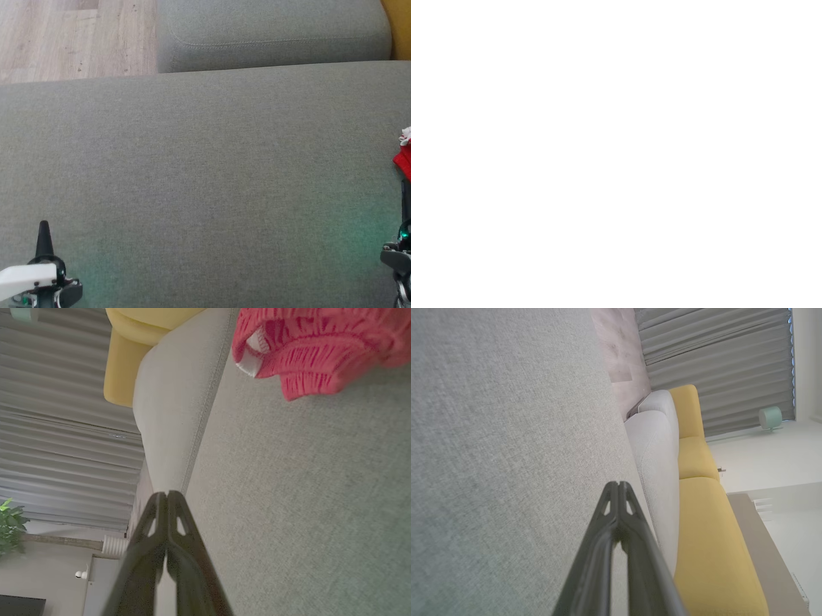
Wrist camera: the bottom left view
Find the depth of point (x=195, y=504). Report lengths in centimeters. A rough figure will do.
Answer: 36
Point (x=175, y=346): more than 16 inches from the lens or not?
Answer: Yep.
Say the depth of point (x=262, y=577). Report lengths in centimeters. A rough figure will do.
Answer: 20
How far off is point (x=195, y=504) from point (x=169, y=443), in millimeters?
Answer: 344
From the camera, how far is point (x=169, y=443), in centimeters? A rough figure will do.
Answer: 68
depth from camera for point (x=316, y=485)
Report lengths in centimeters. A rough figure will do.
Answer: 18
